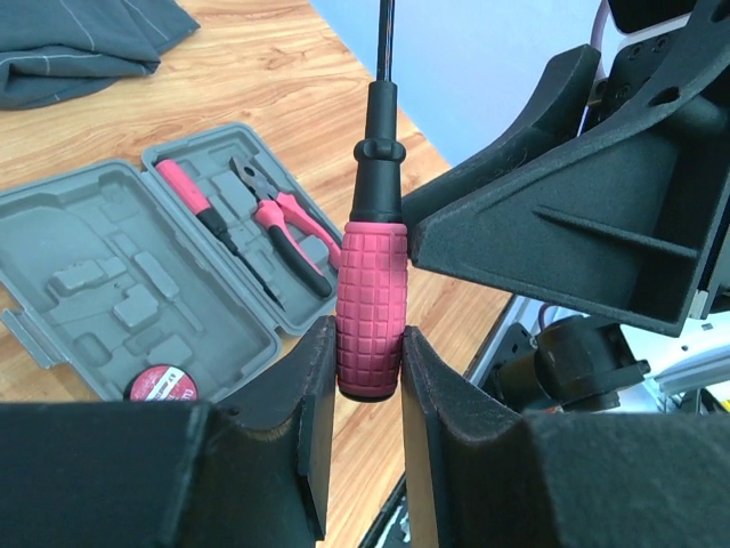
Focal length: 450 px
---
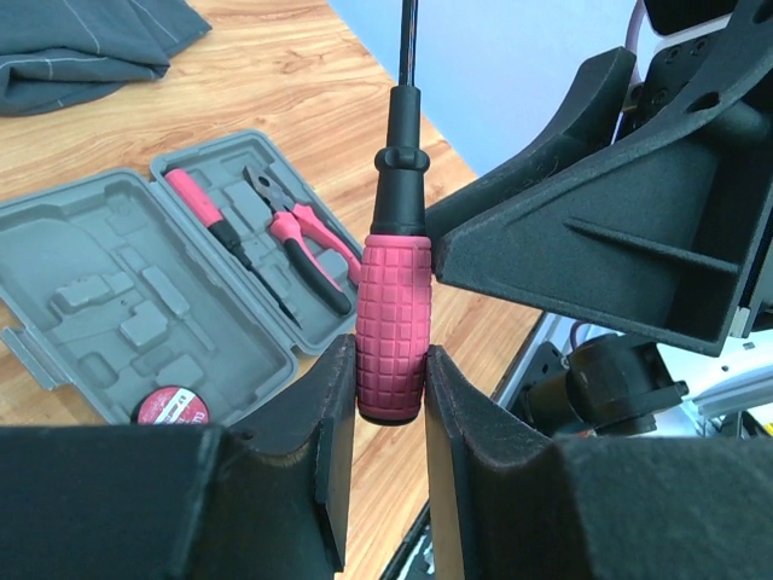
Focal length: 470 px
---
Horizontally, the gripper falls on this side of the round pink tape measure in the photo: right
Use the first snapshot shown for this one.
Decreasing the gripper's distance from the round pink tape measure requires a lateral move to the left.
